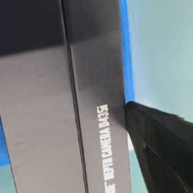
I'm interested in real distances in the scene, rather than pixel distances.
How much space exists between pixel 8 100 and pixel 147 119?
0.175 ft

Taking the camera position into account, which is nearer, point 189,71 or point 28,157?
point 28,157

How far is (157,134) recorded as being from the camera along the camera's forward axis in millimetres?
125

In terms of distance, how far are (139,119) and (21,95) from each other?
0.046 meters

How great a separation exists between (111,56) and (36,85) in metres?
0.031

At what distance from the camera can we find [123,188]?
0.593 feet

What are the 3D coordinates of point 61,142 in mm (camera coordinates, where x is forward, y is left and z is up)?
(161, 15, -19)

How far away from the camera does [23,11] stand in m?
0.133

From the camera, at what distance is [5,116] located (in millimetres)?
150

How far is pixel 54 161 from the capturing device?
0.540 feet

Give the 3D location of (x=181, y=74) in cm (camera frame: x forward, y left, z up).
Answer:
(24.5, -5.2, 1.4)

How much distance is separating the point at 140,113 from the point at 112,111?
0.069 feet

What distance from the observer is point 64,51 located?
14.4 centimetres

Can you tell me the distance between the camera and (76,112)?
0.157 m

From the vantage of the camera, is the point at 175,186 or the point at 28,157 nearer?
the point at 175,186

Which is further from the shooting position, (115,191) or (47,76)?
(115,191)

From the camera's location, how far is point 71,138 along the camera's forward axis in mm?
162
